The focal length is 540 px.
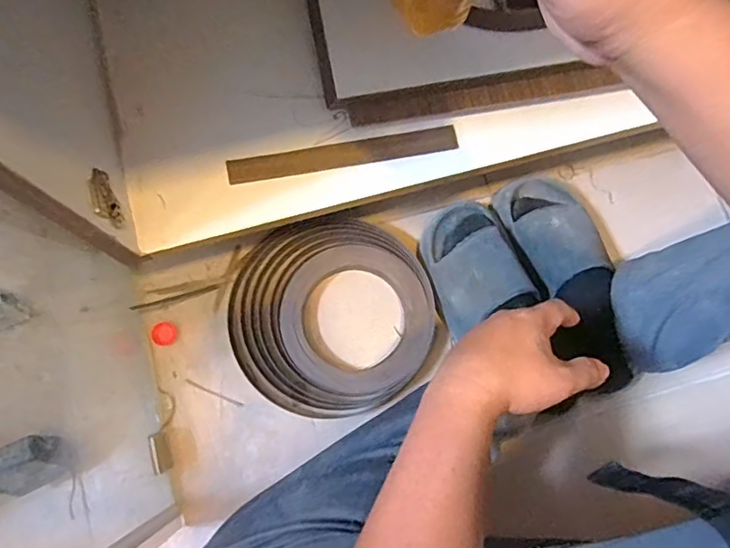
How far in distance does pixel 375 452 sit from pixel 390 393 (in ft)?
0.58

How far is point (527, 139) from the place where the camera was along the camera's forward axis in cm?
57.2

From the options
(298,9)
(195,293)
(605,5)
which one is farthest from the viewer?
(195,293)

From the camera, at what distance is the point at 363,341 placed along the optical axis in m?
0.68

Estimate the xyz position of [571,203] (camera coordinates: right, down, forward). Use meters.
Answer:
(0.261, -0.090, 0.685)

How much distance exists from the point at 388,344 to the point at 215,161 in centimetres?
30.3

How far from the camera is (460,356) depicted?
1.280 ft

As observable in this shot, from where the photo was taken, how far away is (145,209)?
55.5 cm

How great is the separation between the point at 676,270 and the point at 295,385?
43.9 cm

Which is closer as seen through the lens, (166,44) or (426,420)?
(426,420)

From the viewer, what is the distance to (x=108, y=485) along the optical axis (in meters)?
0.66

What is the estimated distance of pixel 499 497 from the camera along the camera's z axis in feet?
2.10

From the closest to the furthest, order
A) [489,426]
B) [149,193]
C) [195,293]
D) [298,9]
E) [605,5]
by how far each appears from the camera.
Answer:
1. [605,5]
2. [489,426]
3. [149,193]
4. [298,9]
5. [195,293]

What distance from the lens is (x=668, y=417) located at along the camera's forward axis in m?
0.69

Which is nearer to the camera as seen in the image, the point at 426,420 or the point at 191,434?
the point at 426,420

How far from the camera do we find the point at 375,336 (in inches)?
26.85

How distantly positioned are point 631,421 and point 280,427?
0.45 metres

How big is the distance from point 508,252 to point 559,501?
0.990ft

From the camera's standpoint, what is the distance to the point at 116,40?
59.4 centimetres

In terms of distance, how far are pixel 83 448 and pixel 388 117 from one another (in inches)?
21.83

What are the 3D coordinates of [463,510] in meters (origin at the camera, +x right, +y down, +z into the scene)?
(0.061, 0.147, 0.334)

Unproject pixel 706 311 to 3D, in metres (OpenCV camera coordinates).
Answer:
(0.333, 0.037, 0.532)
